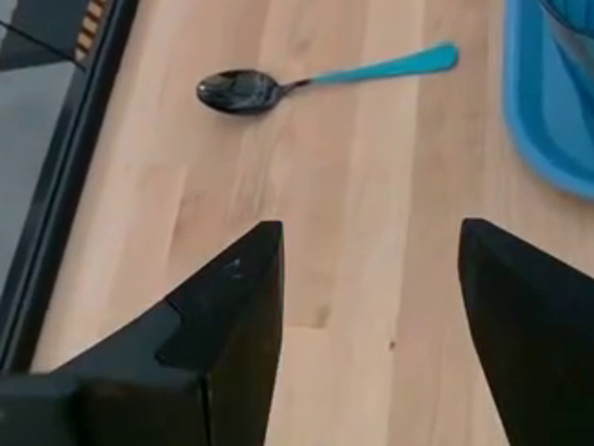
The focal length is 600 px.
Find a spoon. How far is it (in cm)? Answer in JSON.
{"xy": [242, 91], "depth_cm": 46.3}
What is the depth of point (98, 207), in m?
0.509
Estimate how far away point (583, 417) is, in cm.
6.5
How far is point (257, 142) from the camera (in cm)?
46.4
